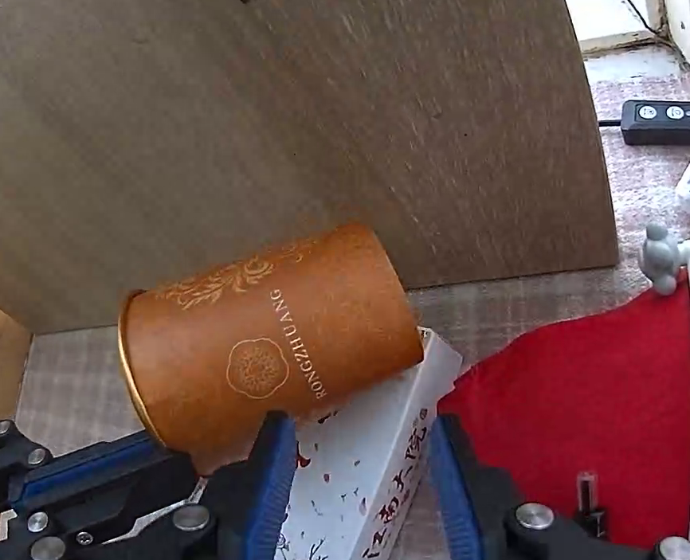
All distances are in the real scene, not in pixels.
The Euclidean distance from the point at (456, 59) to the point at (553, 226) measures 7.8 cm.
Relative to the camera, the point at (456, 59) sits at a depth of 12.9 cm.
Of the point at (383, 217) and the point at (73, 486), the one in front from the camera's view is the point at (73, 486).
In the real scene, the point at (491, 515) and the point at (140, 186) are separated by 19.9 cm, point to point.
Measured from the camera, the point at (491, 515) is 7.7 cm away.
